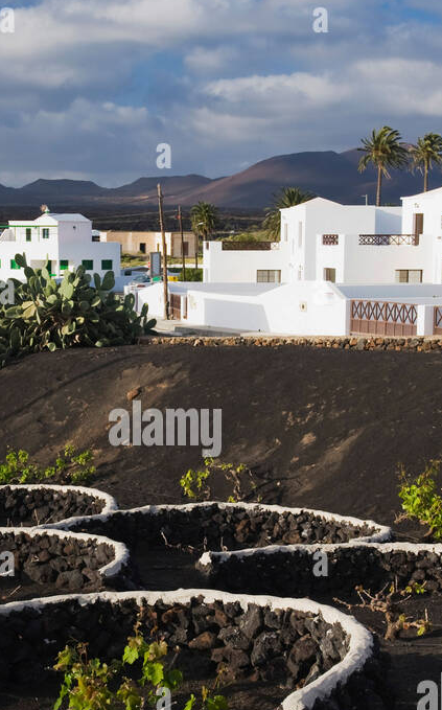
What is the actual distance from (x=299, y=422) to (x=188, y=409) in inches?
83.8

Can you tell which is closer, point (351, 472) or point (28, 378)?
point (351, 472)

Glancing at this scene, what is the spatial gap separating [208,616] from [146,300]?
137 feet

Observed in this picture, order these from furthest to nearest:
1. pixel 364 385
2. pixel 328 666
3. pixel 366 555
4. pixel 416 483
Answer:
pixel 364 385 > pixel 416 483 > pixel 366 555 > pixel 328 666

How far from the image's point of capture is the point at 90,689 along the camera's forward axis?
26.7 ft

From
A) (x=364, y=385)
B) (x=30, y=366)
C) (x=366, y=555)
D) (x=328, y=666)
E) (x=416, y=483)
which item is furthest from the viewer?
(x=30, y=366)

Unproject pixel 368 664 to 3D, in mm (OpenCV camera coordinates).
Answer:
(1010, 2109, 8719)

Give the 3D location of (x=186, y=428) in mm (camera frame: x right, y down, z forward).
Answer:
(-526, 1117, 19729)

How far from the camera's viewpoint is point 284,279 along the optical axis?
5793cm

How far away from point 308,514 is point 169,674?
263 inches

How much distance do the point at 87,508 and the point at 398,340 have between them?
1163 cm

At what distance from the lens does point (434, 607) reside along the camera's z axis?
12.1 m

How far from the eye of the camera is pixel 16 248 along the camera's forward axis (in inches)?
2633

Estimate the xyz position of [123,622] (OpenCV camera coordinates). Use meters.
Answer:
(-0.79, 2.17, 10.32)

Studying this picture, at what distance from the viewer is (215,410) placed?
64.9 feet

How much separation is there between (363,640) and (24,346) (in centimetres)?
1598

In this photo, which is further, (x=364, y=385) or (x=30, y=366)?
(x=30, y=366)

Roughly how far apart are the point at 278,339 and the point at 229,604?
1913 centimetres

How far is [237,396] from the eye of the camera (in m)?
20.1

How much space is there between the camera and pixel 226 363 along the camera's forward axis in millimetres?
21434

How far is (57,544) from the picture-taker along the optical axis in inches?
534

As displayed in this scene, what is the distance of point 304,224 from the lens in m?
57.9
